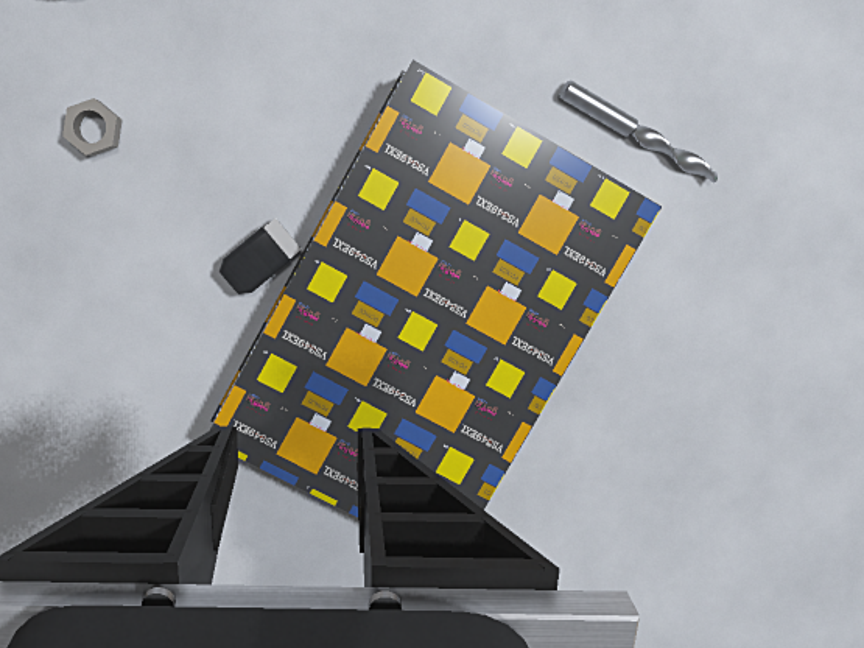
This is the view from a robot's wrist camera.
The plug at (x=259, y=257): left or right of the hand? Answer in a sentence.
To reach the plug at (x=259, y=257), the hand has to go left.

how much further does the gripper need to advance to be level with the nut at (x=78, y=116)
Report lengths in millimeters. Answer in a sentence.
The forward distance from the fingertips along the gripper's pointing direction to the nut at (x=78, y=116) is 231 mm.

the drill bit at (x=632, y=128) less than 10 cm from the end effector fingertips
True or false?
false

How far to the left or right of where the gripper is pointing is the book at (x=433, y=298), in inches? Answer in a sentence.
The off-center distance of the book at (x=433, y=298) from the gripper centerline is 2.3 in right.

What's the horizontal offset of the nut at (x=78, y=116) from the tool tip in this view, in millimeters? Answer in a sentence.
For the fingers to line up with the nut at (x=78, y=116), the hand should shift 127 mm left.

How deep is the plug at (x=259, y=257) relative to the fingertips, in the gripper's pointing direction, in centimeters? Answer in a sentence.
In the gripper's forward direction, the gap from the tips to the plug at (x=259, y=257) measures 21.6 cm.

